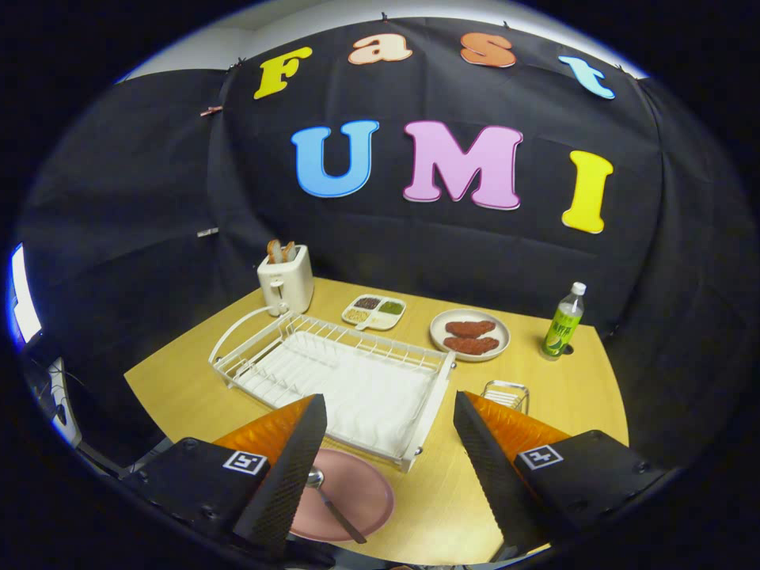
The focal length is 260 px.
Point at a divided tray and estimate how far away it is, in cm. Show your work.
Position in the image: (374, 311)
Opposite edges: (343, 311), (403, 313)
Span in pixels = √((403 - 343)² + (313 - 311)²) = 60 px
True span ≈ 16.3 cm
Distance from the camera = focal length · true span / span in pixels = 260 · 16.3 / 60 = 70.6 cm
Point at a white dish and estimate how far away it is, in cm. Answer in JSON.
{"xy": [442, 342], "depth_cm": 58.4}
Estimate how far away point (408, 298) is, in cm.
79.2
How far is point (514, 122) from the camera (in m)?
0.515
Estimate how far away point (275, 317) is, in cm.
66.8
